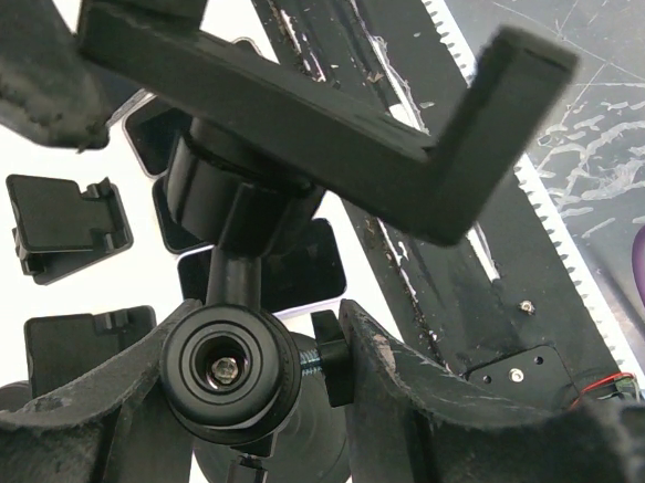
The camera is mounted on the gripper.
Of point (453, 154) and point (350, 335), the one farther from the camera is point (350, 335).
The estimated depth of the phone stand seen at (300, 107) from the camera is 0.075 m.
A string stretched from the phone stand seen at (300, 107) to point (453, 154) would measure 0.024 m.
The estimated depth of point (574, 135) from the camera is 0.392 m.
